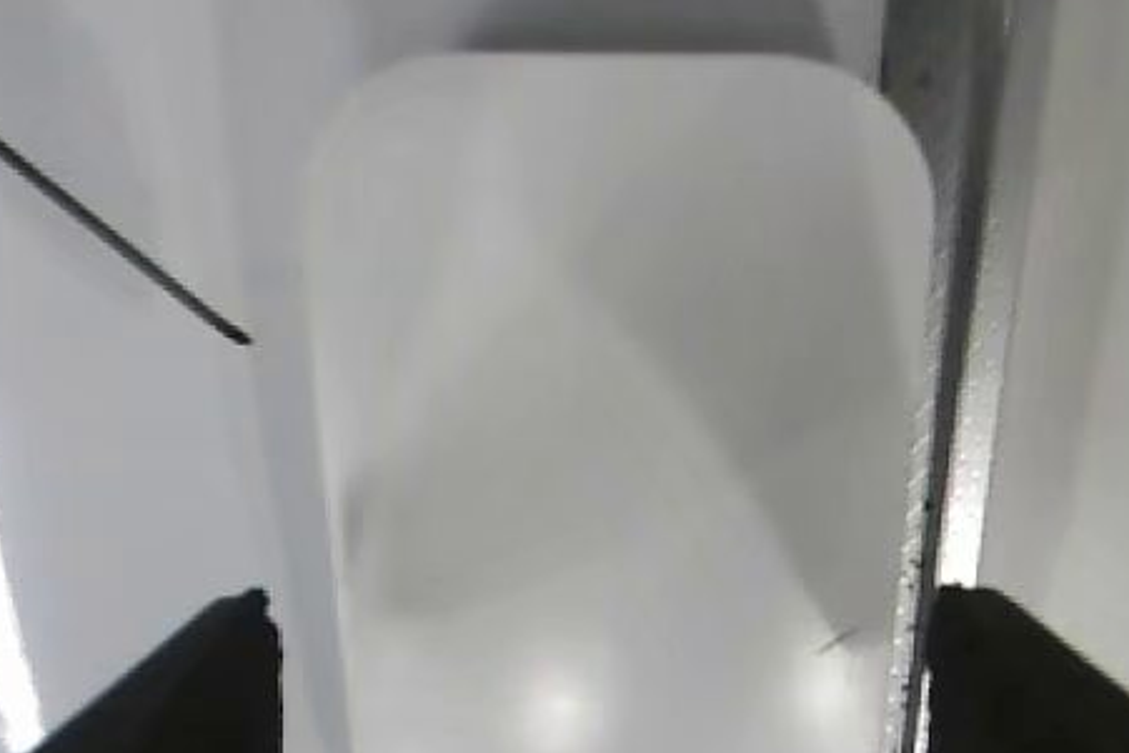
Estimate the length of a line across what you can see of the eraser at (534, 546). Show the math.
Real span: about 6.4 cm
Edge pixels: (337, 541), (900, 557)
Apparent span = sqrt((900 - 337)^2 + (557 - 541)^2) = 563 px
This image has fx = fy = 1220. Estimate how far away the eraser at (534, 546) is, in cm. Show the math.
Distance = focal length * real span / apparent span = 1220 * 6.4 / 563 = 13.9 cm
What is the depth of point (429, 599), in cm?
14.4
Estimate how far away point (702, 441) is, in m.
0.133
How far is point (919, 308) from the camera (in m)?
0.125
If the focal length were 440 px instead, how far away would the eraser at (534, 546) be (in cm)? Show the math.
Distance = focal length * real span / apparent span = 440 * 6.4 / 563 = 5.0 cm
